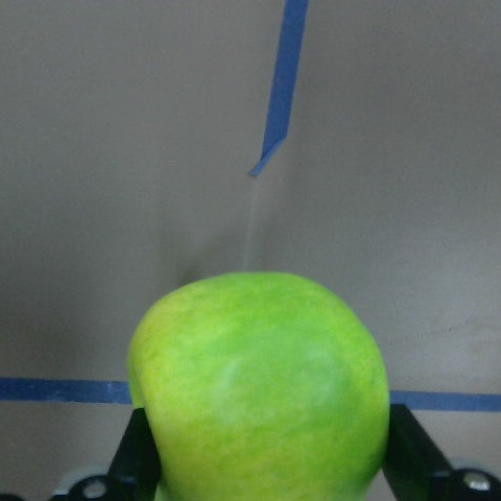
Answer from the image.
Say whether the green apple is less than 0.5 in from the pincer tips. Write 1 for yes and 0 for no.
0

